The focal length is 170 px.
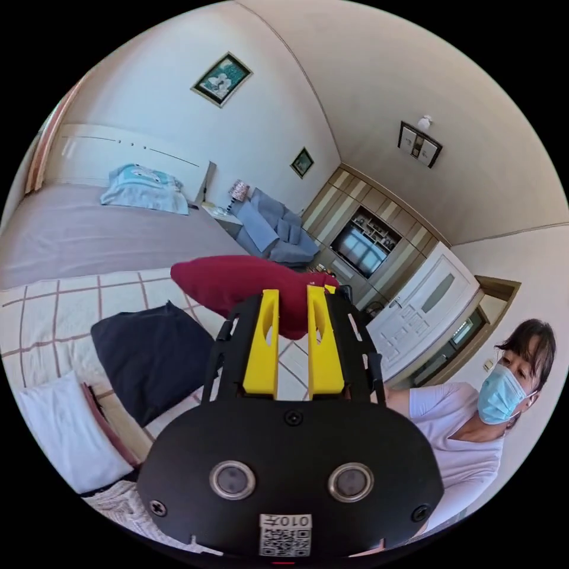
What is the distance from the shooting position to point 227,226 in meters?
2.062

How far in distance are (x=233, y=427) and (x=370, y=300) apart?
4177 mm

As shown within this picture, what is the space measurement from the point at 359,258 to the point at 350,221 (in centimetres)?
92.4

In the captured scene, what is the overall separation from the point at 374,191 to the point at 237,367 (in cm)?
461.4

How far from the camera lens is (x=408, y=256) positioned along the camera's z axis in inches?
126.27

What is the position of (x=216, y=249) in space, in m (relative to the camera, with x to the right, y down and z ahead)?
(-0.516, -0.296, 1.128)

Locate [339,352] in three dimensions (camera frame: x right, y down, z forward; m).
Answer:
(0.026, 0.030, 0.075)

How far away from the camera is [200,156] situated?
1324 mm

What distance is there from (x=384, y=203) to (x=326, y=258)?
6.735 ft

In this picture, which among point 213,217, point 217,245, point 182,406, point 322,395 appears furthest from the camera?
point 213,217

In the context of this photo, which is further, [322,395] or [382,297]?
[382,297]

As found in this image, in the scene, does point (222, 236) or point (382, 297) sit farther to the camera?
point (382, 297)

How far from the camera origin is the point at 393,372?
2.089 meters

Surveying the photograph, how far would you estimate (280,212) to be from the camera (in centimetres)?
294.0

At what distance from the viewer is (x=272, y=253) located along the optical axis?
7.888ft

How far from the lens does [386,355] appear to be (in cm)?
214.1

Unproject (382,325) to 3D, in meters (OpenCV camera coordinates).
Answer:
(1.424, 0.514, 2.188)

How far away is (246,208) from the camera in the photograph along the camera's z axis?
7.308ft

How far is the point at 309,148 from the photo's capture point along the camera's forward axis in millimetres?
2394

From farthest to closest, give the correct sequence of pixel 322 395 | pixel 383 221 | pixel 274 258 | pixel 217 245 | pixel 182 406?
pixel 383 221 → pixel 274 258 → pixel 217 245 → pixel 182 406 → pixel 322 395

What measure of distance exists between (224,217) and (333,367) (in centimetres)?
233.3

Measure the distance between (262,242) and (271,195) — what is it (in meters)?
1.245
